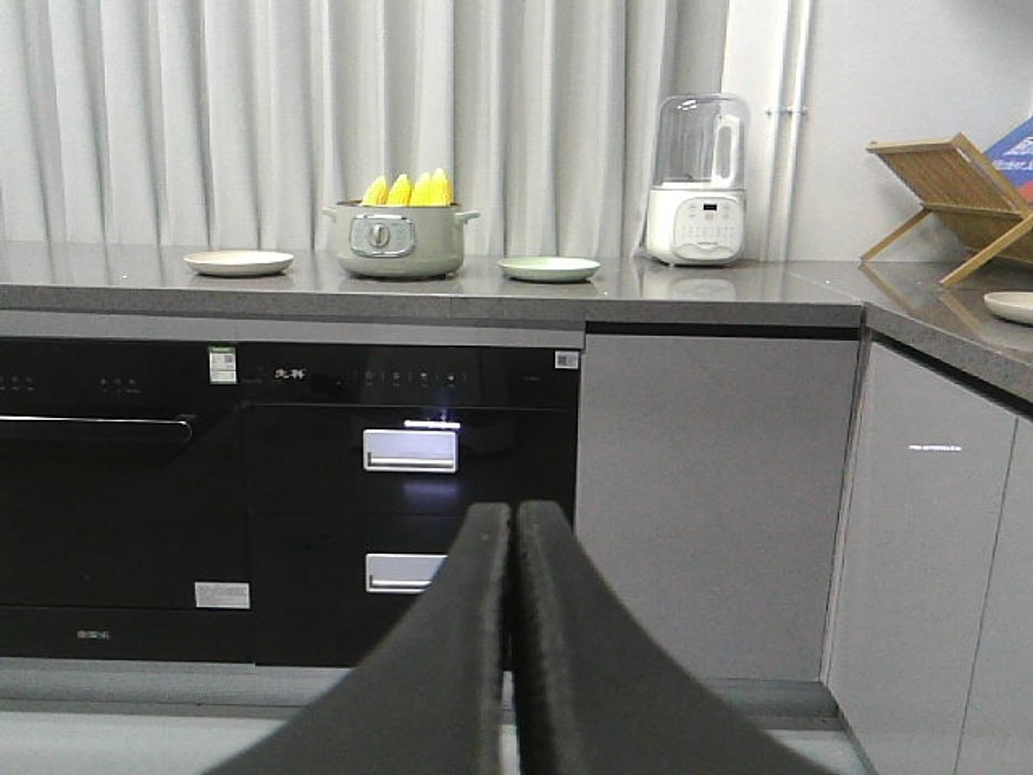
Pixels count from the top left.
Q: Someone directly in front of the camera, looking back at it, wants to face the white blender. Should they turn right or left?
Options: left | right
A: left
Q: As a diptych made by cutting this image in two, which panel shows the white blender, left or right?
Options: right | left
A: right
